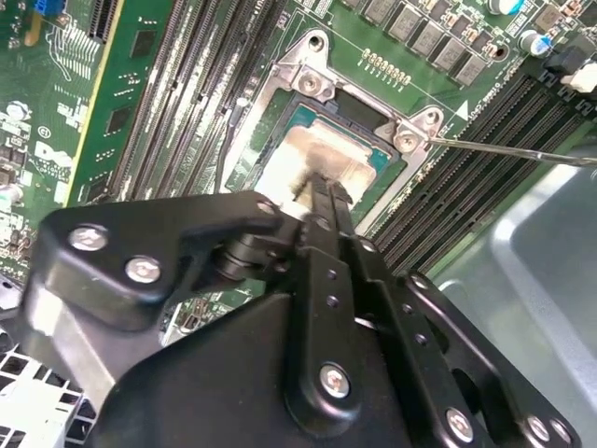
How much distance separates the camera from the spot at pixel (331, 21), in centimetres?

approx. 13.1 centimetres

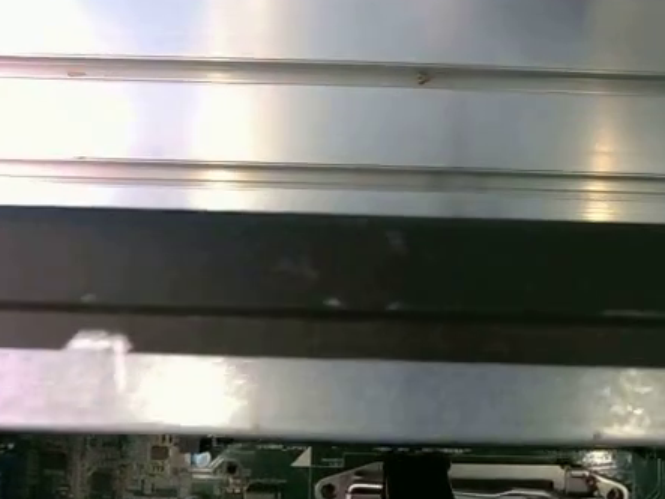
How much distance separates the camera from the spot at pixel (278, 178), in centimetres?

approx. 23.3 centimetres

